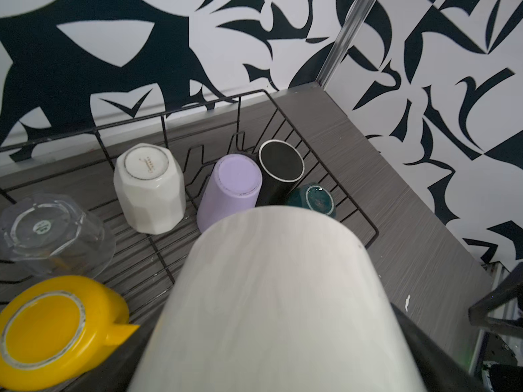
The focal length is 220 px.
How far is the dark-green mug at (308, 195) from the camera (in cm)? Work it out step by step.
Physical size ~ 6.3 cm
Opposite edges: (292, 191), (334, 203)
Apparent size = sqrt((334 - 292)**2 + (203 - 191)**2) = 44 px
Depth = focal length * physical size / apparent size = 220 * 6.3 / 44 = 31.5 cm
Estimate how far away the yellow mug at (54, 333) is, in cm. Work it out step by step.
Physical size ~ 7.9 cm
Opposite edges: (31, 287), (76, 376)
Apparent size = sqrt((76 - 31)**2 + (376 - 287)**2) = 100 px
Depth = focal length * physical size / apparent size = 220 * 7.9 / 100 = 17.4 cm
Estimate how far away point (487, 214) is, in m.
0.611
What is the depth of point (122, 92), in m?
0.381
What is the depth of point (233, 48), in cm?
47.6
